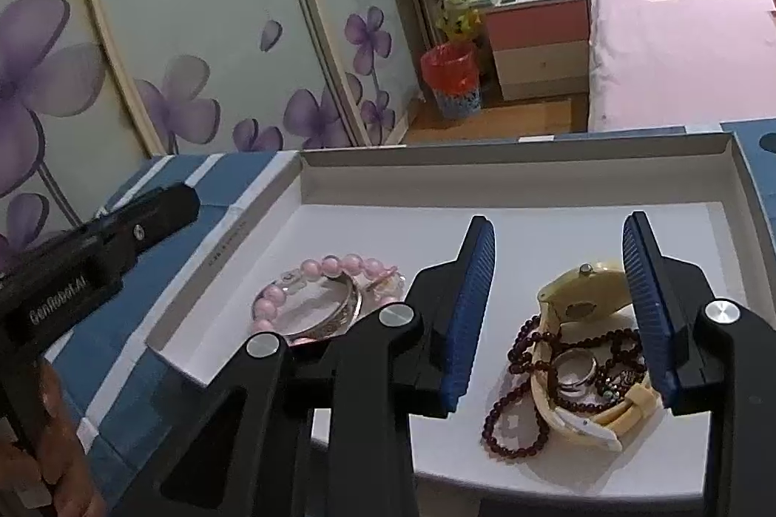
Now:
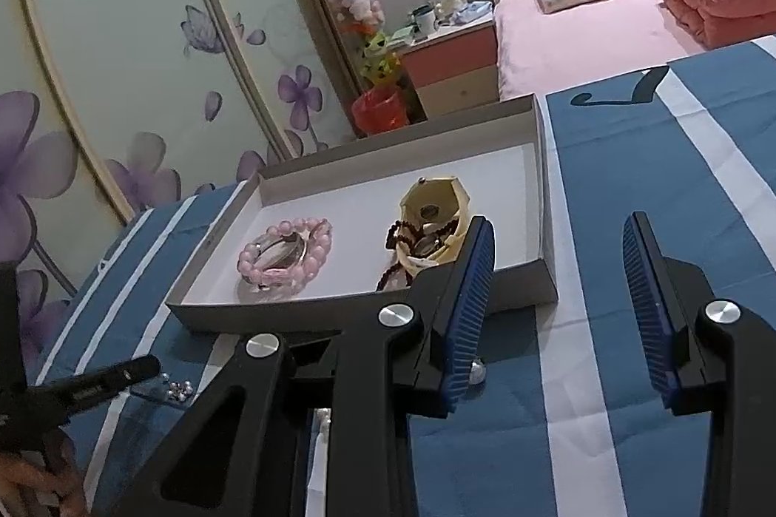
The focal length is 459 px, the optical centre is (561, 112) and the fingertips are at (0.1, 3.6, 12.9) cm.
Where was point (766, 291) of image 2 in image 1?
out of view
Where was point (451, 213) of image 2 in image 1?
[611, 312]
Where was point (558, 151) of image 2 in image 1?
[771, 229]
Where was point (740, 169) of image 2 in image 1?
out of view
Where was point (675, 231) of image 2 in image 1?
out of view
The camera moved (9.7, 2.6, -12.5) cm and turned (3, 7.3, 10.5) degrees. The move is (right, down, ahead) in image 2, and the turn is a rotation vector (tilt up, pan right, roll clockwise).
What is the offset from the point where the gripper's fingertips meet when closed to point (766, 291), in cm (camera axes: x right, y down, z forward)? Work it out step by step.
In image 1: out of view, so can't triangulate
Estimated depth ≈ 20.1 cm
Right of the camera ≈ 10.3 cm
Down from the camera ≈ 9.0 cm
Offset = (right, down, depth) - fingertips = (10.3, 9.0, 20.1) - (0.1, 3.6, 12.9) = (10.2, 5.4, 7.2) cm
Between the fingers? no
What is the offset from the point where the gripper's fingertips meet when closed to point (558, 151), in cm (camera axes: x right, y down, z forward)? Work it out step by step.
In image 1: (771, 229)
Lens distortion: too large to triangulate
Estimated depth ≈ 37.4 cm
Right of the camera = (x - centre x) × depth / focal length = (558 - 561) × 37.4 / 459 = -0.2 cm
Down from the camera = (y - centre y) × depth / focal length = (151 - 112) × 37.4 / 459 = 3.2 cm
Offset = (right, down, depth) - fingertips = (-0.2, 3.2, 37.4) - (0.1, 3.6, 12.9) = (-0.3, -0.4, 24.5) cm
Between the fingers? no
